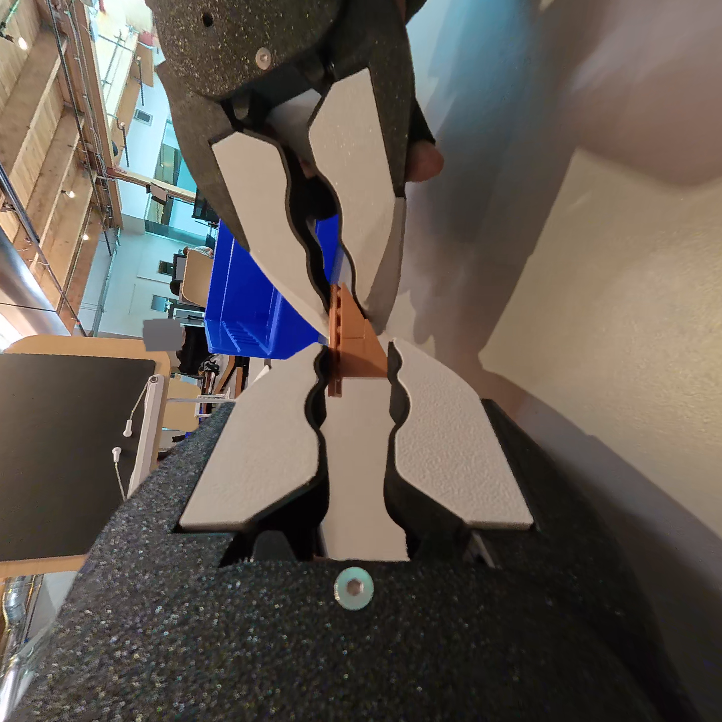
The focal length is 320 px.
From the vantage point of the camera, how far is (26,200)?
180.61 inches

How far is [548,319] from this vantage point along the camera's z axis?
0.412ft

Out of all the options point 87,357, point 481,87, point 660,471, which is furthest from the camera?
point 87,357

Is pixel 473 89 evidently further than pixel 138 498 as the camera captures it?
Yes

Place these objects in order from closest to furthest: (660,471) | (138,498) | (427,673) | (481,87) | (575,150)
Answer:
(427,673), (138,498), (660,471), (575,150), (481,87)

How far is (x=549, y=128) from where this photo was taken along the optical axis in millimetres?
138

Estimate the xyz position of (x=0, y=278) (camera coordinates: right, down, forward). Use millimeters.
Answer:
(-3545, -800, 3151)

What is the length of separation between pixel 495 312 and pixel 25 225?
6.091 meters

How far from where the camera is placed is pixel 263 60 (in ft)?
0.368

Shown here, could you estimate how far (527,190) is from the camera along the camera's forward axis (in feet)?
0.468

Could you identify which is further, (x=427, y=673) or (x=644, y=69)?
(x=644, y=69)

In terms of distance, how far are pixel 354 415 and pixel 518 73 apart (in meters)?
0.217

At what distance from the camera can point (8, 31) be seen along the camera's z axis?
388.8 cm

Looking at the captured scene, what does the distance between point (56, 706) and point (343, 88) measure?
159 millimetres

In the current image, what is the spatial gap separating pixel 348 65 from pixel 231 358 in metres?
1.787

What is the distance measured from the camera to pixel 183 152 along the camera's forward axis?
0.131 m

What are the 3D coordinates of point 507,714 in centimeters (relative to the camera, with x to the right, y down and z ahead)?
(1.7, 4.2, 3.8)

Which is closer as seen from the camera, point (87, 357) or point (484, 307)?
point (484, 307)

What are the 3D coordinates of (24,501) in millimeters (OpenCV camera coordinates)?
(-463, 194, 432)

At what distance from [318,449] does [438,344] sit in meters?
0.118

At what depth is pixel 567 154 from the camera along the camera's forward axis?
0.129 meters

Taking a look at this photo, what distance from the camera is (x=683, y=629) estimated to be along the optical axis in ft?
0.267

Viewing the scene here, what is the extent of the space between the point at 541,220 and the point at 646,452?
9.4cm
